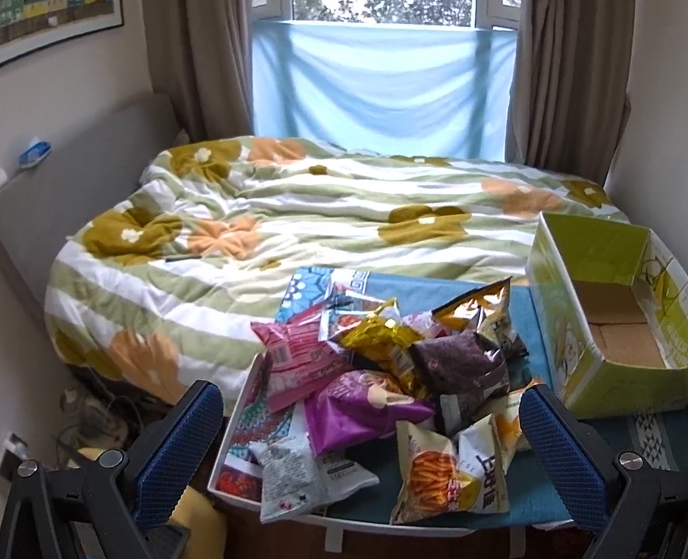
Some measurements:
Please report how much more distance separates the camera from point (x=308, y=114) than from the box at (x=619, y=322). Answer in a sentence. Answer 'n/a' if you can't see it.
That's about 108.9 cm.
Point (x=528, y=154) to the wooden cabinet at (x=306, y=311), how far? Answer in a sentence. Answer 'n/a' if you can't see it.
n/a
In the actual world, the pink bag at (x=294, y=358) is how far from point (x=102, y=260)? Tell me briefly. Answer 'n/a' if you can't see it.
~73.5 cm
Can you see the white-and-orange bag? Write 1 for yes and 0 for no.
1
